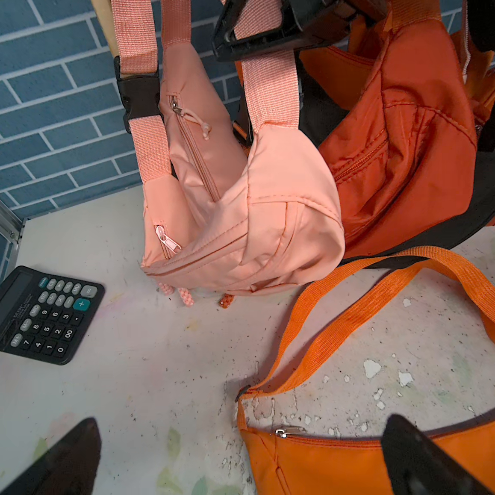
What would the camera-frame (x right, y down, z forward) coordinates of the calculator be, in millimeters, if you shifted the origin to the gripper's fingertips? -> [-297, 32, 319]
